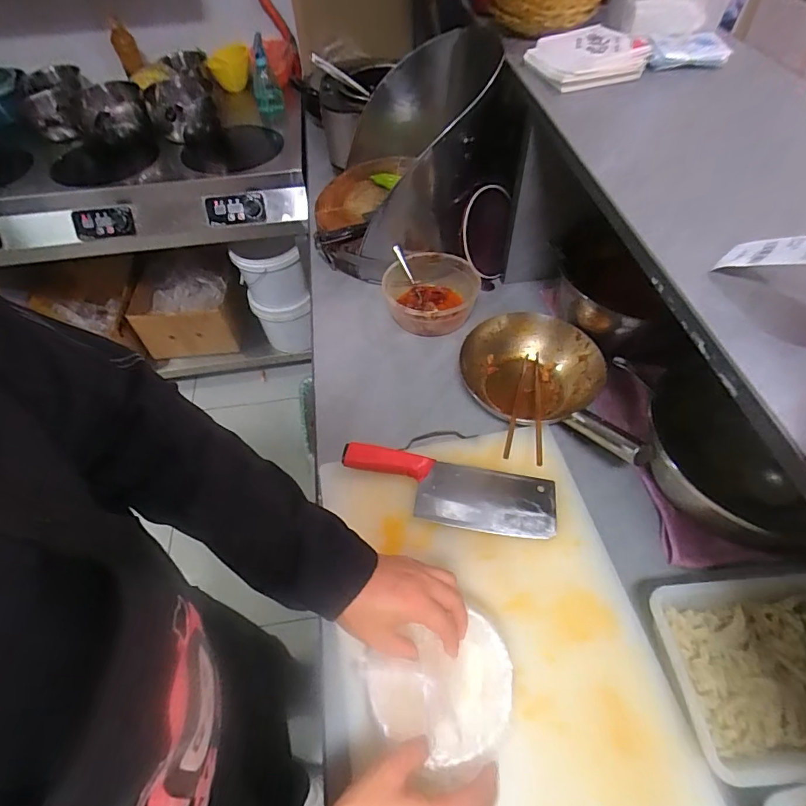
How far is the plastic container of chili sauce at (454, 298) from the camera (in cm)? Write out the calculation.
Opposite edges: (381, 285), (481, 285)
Real size ≈ 19.0 cm
Size in the image = 481 − 381 = 100 px
Focal length ≈ 470 px
Depth = focal length × real size / size in the image = 470 × 19.0 / 100 = 89.3 cm
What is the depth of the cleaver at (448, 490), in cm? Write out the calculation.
Opposite edges: (342, 463), (556, 507)
Real size ≈ 30.7 cm
Size in the image = √((556 − 342)² + (507 − 463)²) = 218 px
Depth = focal length × real size / size in the image = 470 × 30.7 / 218 = 66.2 cm
